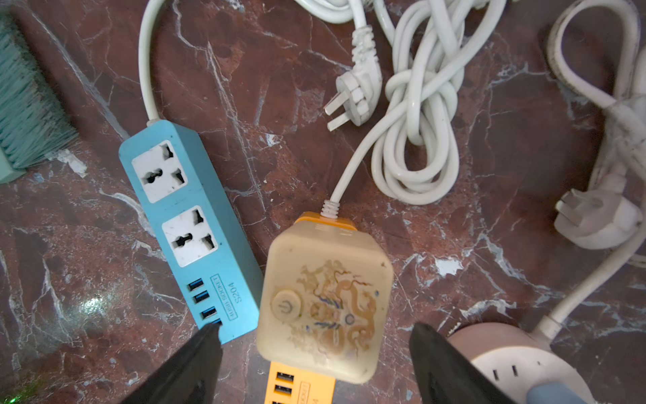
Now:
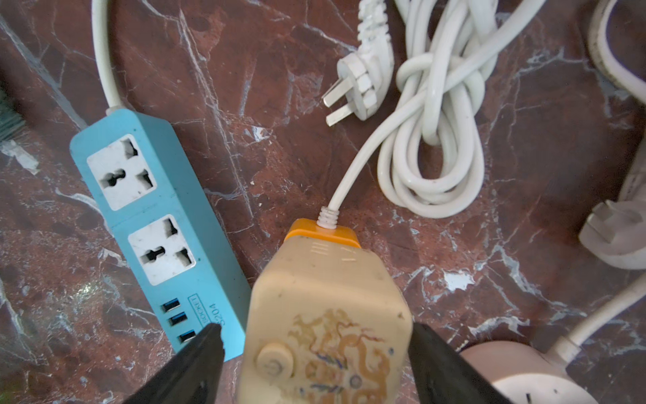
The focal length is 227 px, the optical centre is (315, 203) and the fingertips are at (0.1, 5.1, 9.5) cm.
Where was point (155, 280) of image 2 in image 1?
[183, 262]
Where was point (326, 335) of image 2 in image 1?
[326, 281]
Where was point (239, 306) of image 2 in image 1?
[253, 285]
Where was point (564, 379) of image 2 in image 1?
[547, 352]
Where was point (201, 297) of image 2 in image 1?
[221, 277]
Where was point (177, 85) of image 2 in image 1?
[204, 101]
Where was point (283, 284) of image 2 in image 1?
[293, 243]
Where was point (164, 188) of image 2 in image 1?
[194, 184]
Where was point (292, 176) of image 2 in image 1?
[299, 175]
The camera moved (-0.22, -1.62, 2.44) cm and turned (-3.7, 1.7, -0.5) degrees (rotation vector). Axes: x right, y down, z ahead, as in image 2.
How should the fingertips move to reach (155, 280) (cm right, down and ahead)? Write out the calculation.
Match in image 1: (183, 262)
Lens distortion: small
Without the rotation = (183, 262) rotated by (3.7, -1.7, 0.5) degrees = (175, 246)
Disparity in y = 246 - 280 = -34 px
Pixels from centre = 246 - 203 = 43 px
Depth = (focal length * move down - pixels from centre * move ahead) / disparity = (227 * (-1.62) - 43 * 2.44) / (-34) = (-367.74 - 104.92) / (-34) = -472.66 / (-34) = 13.9 cm
Right of the camera: about -9.8 cm
Down from the camera: about 4.4 cm
Offset = (right, down, depth) - fingertips = (-9.8, 4.4, 13.9) - (0.1, 5.1, 9.5) = (-9.9, -0.7, 4.4) cm
Between the fingers? no
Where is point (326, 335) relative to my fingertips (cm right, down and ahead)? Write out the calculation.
Match in image 1: (326, 281)
Lens distortion: small
Without the rotation = (326, 281) rotated by (3.7, -1.7, 0.5) degrees = (319, 265)
Disparity in y = 265 - 335 = -70 px
Pixels from centre = 265 - 203 = 62 px
Depth = (focal length * move down - pixels from centre * move ahead) / disparity = (227 * (-1.62) - 62 * 2.44) / (-70) = (-367.74 - 151.28) / (-70) = -519.02 / (-70) = 7.4 cm
Right of the camera: about 0.3 cm
Down from the camera: about 4.0 cm
Offset = (right, down, depth) - fingertips = (0.3, 4.0, 7.4) - (0.1, 5.1, 9.5) = (0.2, -1.1, -2.1) cm
Between the fingers? no
